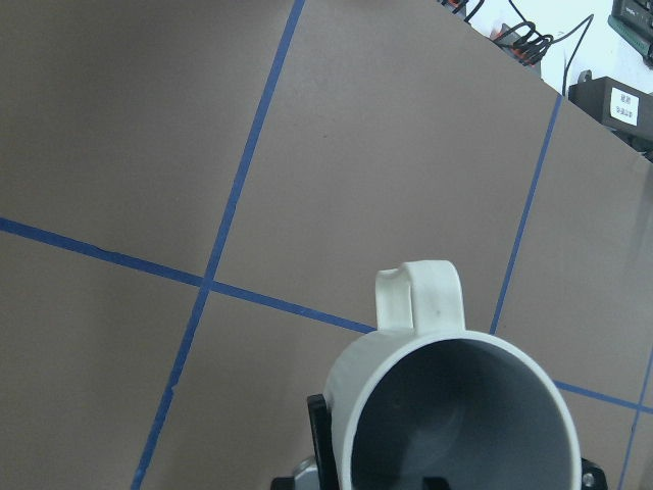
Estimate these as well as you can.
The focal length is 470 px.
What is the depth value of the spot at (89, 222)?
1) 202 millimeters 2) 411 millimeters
2
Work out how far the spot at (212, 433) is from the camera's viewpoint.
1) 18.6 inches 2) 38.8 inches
1
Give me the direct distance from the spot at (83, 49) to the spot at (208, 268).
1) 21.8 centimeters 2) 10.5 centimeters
1
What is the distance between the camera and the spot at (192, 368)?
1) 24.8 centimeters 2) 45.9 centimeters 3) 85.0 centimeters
2
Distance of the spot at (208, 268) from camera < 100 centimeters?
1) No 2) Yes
2
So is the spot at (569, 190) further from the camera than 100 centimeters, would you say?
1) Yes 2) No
2
